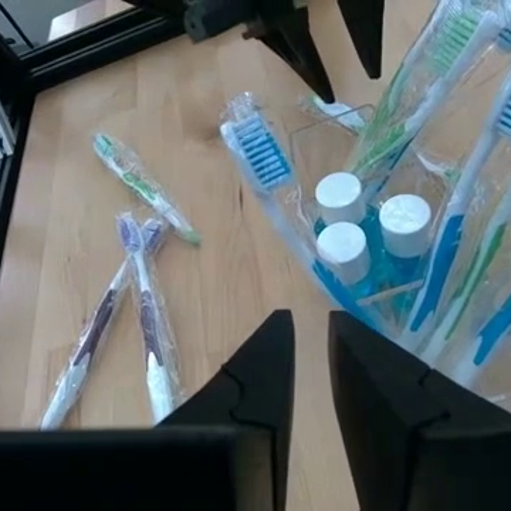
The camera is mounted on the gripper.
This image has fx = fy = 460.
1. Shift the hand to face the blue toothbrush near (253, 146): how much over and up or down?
Move 2 cm left and 3 cm up to align with the blue toothbrush near (253, 146).
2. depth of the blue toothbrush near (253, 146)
Roughly 16 cm from the viewpoint.
